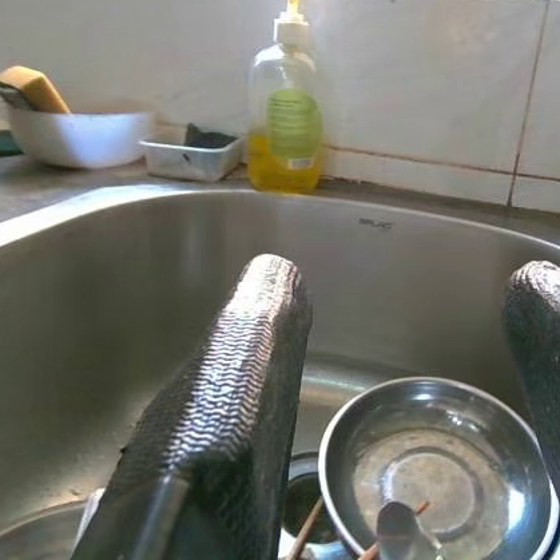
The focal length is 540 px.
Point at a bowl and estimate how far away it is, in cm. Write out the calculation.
Position in the image: (100, 139)
Opposite edges: (14, 137), (141, 141)
Size in pixels = √((141 − 14)² + (141 − 137)²) = 127 px
Actual size ≈ 11.9 cm
Distance from the camera = focal length × actual size / size in pixels = 540 × 11.9 / 127 = 50.6 cm
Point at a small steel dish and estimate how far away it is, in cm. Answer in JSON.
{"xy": [416, 440], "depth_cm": 43.3}
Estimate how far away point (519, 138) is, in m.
0.519
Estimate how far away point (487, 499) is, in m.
0.392
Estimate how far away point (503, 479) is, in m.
0.400
